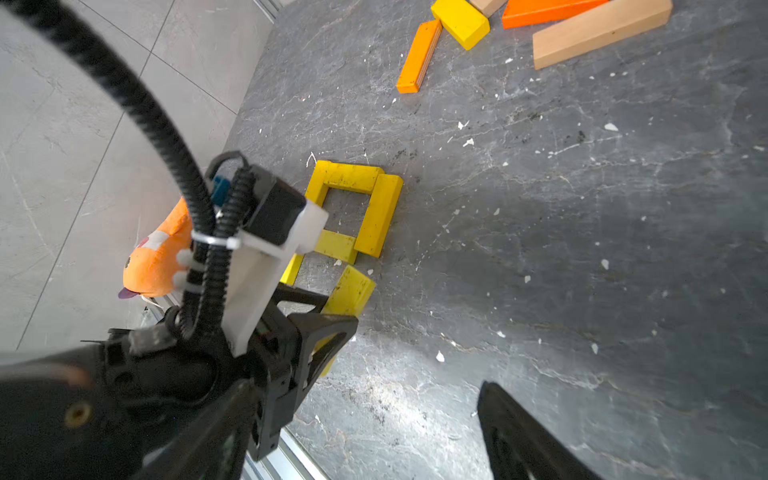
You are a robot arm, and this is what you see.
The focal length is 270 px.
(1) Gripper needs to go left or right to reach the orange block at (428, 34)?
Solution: right
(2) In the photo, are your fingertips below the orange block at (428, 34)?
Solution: yes
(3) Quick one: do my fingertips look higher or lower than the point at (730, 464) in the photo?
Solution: higher
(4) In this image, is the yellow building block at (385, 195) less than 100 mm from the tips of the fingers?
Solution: no
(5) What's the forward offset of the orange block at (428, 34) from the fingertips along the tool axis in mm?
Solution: ~354 mm
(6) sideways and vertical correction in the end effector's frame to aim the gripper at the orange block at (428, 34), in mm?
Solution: right: 71 mm and up: 154 mm
